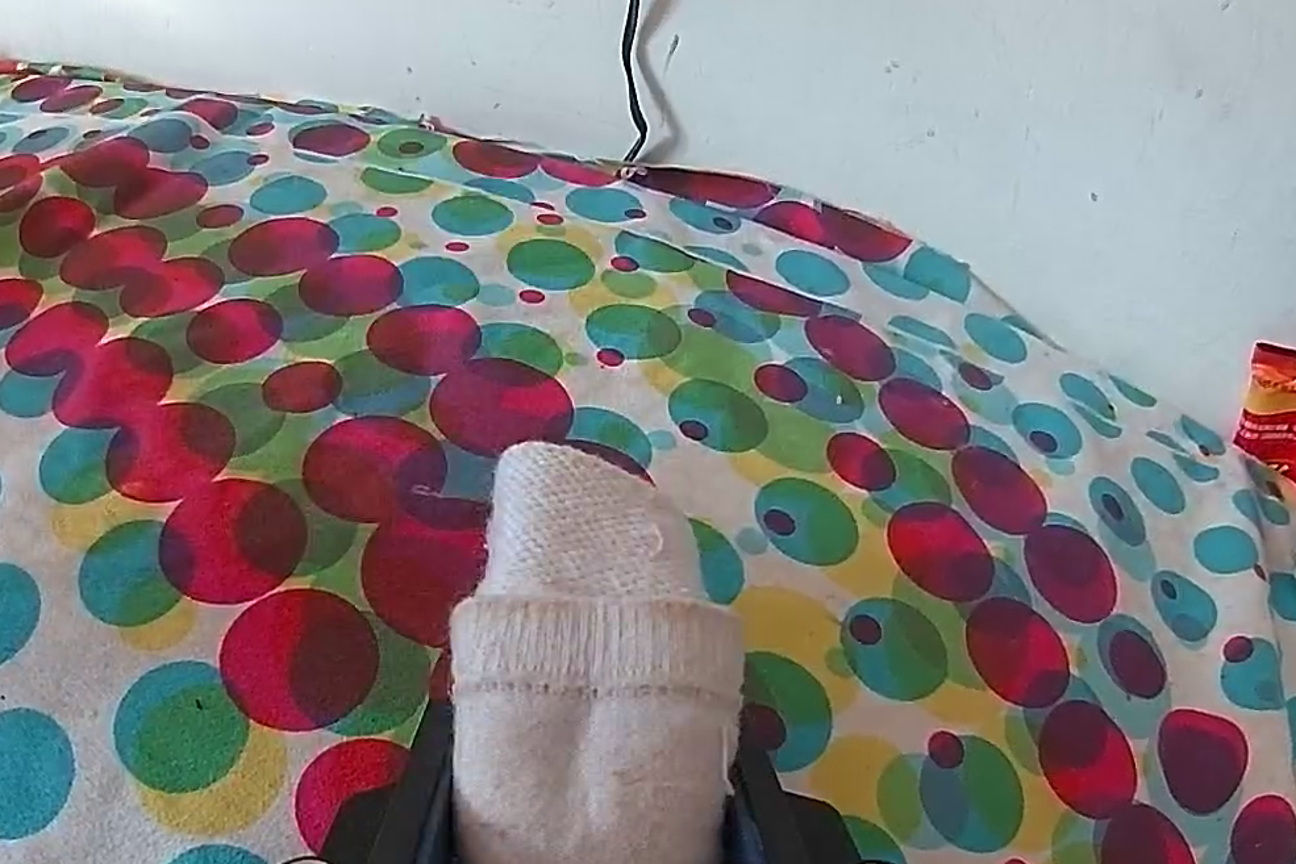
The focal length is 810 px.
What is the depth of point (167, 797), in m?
0.113
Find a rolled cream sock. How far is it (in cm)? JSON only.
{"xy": [595, 684], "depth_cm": 9.9}
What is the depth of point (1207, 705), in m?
0.155
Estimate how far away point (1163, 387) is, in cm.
25.0
